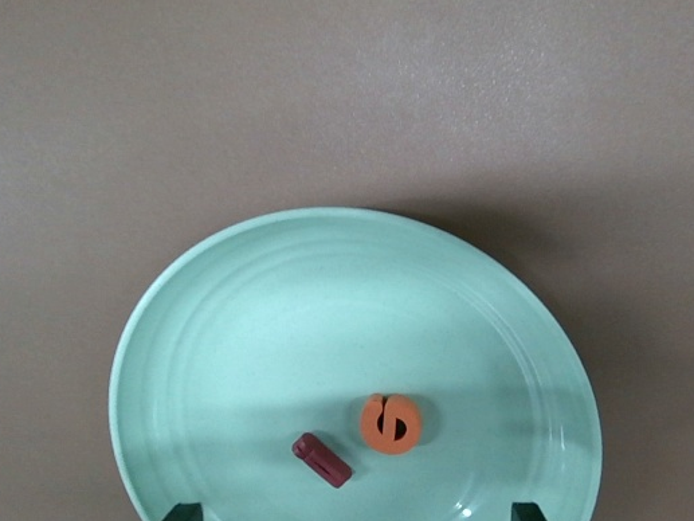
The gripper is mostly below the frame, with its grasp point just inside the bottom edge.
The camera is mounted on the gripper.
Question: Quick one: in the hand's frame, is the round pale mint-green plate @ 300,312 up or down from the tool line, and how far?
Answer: Move the gripper 60 millimeters up.

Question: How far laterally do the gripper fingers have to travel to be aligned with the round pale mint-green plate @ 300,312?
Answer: 27 millimeters to the left or so.

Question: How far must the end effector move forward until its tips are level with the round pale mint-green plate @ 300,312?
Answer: Close to 53 millimeters.

